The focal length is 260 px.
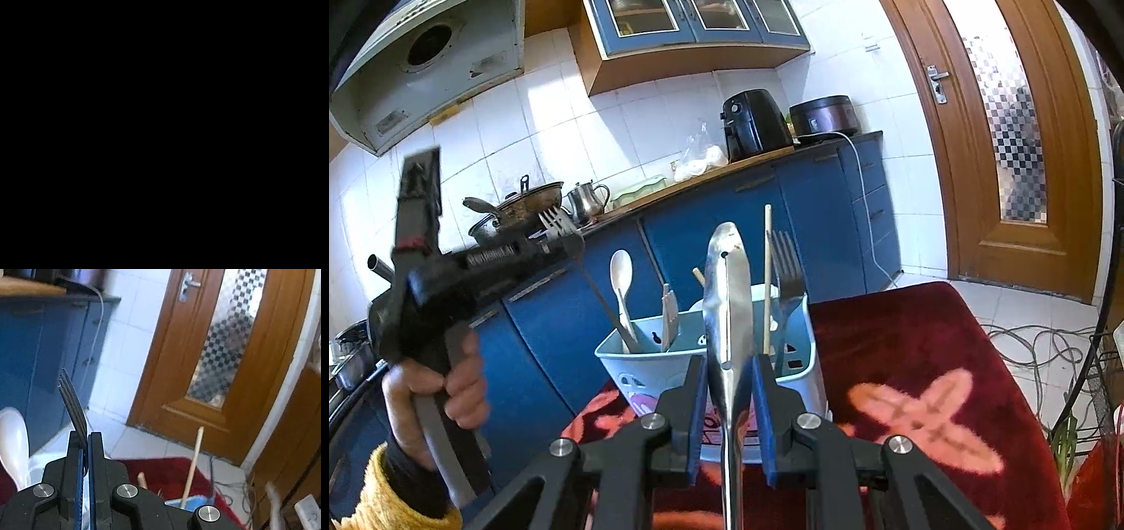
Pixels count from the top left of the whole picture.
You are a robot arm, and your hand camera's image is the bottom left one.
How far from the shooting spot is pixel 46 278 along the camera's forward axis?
948 millimetres

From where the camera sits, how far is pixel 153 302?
4.831ft

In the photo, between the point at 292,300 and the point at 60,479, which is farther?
the point at 292,300

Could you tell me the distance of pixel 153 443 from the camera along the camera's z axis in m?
1.677

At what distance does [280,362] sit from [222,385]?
405 mm

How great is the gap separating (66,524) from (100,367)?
1.641m

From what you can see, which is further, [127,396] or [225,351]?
[127,396]

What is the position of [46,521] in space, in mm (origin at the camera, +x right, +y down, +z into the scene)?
(-32, 38, 68)

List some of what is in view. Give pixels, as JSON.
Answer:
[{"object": "fork", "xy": [73, 405]}]

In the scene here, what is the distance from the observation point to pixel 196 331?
4.936 ft

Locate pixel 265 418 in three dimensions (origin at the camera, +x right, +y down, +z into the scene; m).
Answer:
(0.700, 0.138, 1.621)

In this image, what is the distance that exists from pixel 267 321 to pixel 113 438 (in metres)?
1.168

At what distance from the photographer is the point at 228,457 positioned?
175.3 cm

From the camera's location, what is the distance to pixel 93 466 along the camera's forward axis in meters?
0.096

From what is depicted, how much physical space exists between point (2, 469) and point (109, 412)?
4.598 feet

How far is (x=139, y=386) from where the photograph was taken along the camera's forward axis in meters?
1.658

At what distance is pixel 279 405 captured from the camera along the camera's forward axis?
1.544 m

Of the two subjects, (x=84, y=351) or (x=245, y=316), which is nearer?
(x=84, y=351)
